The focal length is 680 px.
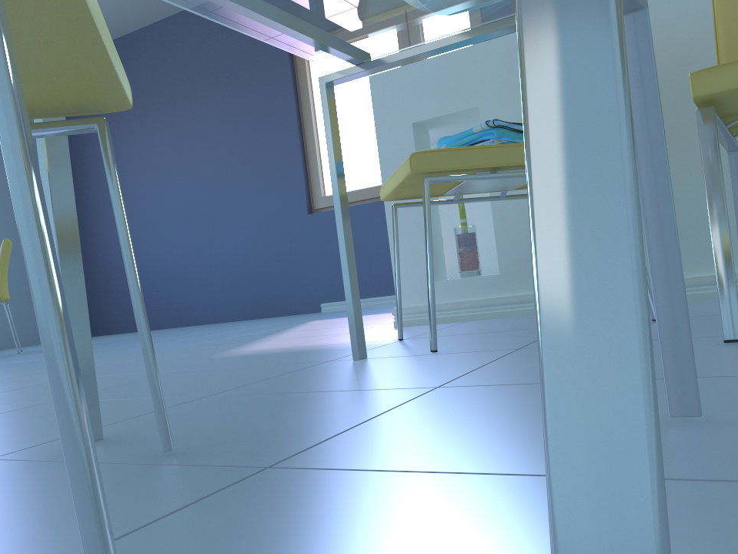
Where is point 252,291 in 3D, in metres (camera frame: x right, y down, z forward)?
(-0.89, 0.11, 5.21)

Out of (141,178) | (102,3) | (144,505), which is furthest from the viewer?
(141,178)

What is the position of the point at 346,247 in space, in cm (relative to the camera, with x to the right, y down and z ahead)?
(-4, -6, 132)

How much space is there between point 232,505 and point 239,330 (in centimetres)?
311

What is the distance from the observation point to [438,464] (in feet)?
1.67

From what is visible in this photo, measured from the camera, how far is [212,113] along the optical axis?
532 centimetres

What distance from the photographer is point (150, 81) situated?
222 inches

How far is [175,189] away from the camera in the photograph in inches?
218

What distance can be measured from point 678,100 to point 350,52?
964 millimetres

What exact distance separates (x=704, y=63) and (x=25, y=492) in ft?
5.75

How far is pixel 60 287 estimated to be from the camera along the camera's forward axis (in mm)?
310

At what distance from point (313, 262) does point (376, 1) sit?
3.90 meters

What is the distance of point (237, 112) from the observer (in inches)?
205

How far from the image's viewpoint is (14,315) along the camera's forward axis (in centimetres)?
551

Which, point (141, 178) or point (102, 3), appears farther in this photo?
point (141, 178)

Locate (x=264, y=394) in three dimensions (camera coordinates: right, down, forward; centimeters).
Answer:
(-15, 17, 101)

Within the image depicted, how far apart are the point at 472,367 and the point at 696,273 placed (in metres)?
1.01

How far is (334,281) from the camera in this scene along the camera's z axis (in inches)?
191

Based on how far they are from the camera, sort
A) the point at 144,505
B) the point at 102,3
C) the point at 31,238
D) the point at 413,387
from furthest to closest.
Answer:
the point at 102,3 → the point at 413,387 → the point at 144,505 → the point at 31,238

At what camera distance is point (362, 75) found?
4.26ft

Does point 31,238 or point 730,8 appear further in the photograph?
point 730,8

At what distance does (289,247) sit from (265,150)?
0.75 meters

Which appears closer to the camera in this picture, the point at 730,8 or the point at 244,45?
the point at 730,8
